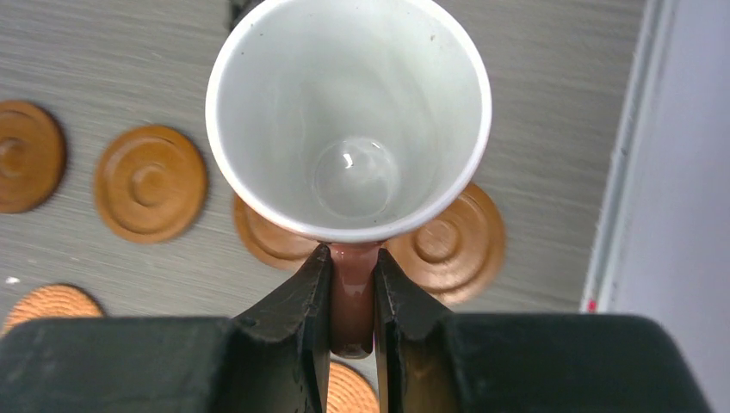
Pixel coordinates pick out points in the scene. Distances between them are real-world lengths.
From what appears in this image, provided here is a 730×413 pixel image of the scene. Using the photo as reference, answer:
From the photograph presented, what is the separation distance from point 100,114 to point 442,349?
423 mm

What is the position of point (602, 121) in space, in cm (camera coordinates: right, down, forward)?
(20.4, -7.5, 31.1)

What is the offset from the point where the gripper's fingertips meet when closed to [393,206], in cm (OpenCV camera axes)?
(1.7, -2.0, 0.9)

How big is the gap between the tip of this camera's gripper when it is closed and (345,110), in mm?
59

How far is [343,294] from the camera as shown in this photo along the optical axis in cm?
12.2

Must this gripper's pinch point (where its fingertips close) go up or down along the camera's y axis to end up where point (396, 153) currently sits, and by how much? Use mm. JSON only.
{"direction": "up", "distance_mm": 43}

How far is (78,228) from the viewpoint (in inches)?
13.90

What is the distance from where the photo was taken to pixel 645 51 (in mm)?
310

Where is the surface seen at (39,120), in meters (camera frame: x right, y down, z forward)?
(-0.306, -0.086, 0.350)

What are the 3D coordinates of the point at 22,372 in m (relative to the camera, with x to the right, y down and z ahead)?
(-0.028, 0.013, 0.031)

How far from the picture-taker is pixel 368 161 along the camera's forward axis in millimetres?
168

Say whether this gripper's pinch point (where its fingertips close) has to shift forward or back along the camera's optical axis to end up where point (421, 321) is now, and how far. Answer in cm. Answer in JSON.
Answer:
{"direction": "back", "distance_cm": 7.2}

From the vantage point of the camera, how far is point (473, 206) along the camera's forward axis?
310 mm

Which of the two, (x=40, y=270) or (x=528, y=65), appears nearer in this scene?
(x=528, y=65)

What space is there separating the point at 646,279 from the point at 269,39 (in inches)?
13.29

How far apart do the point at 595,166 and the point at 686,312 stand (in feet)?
0.448

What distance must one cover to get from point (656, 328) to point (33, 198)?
1.513 ft

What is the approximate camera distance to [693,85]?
30.4 centimetres

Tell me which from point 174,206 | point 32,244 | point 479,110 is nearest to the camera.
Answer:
point 479,110

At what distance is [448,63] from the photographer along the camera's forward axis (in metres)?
0.115

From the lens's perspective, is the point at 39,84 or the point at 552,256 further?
the point at 39,84

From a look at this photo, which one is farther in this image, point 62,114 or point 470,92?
point 62,114

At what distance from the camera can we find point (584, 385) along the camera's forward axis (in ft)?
0.099

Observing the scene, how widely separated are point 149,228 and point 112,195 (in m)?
0.049

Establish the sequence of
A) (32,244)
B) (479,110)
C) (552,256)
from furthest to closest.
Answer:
(32,244), (552,256), (479,110)

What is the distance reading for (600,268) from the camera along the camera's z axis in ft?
1.004

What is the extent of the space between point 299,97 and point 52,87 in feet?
1.214
